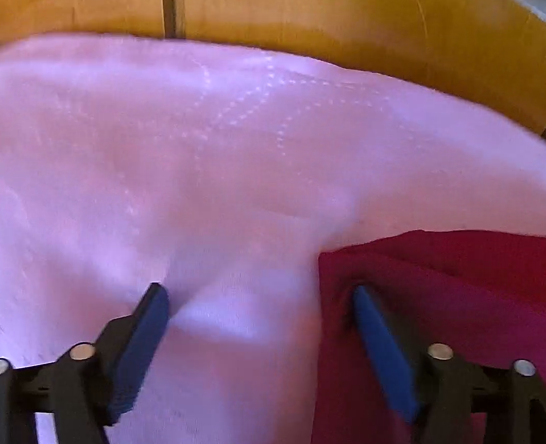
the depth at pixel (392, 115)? Maybe 20.8 cm.
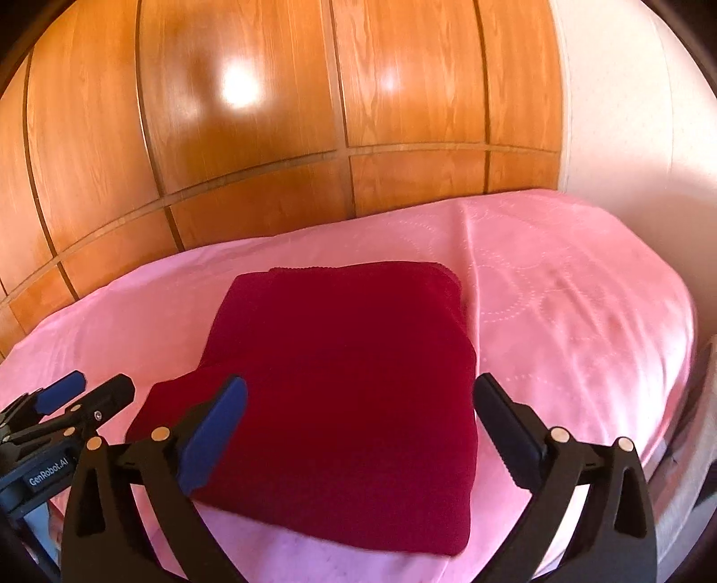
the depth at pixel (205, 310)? Maybe 31.6 cm.
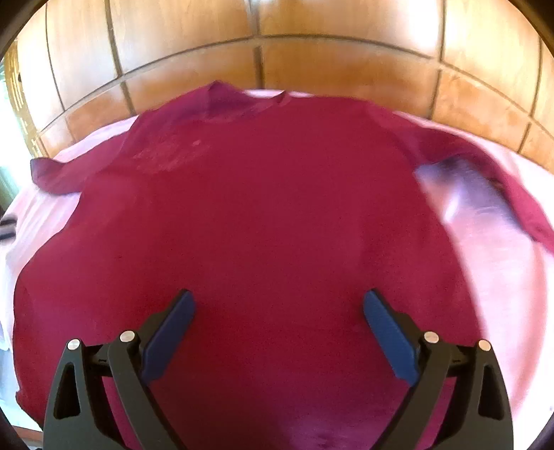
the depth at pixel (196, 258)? Maybe 13.9 cm.
